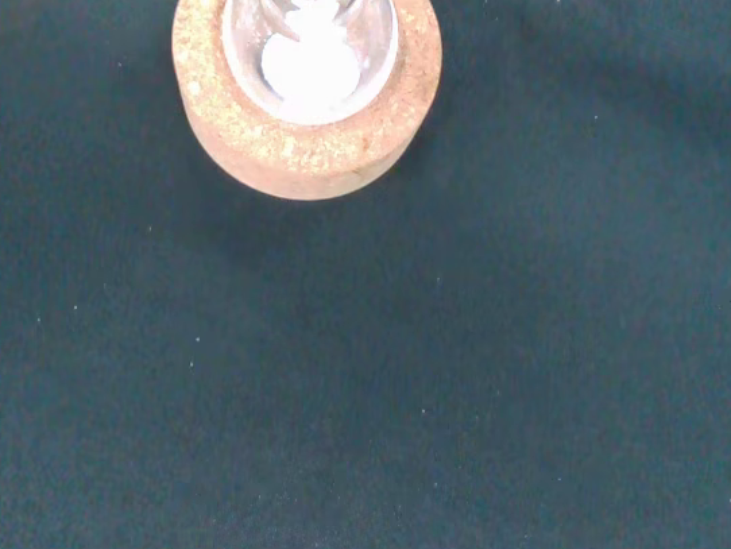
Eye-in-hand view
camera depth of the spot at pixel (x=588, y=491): 25.8 centimetres
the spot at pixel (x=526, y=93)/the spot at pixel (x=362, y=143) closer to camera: the spot at pixel (x=362, y=143)
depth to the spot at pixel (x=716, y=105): 28.8 centimetres
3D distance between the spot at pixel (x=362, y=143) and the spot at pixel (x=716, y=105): 13.4 centimetres
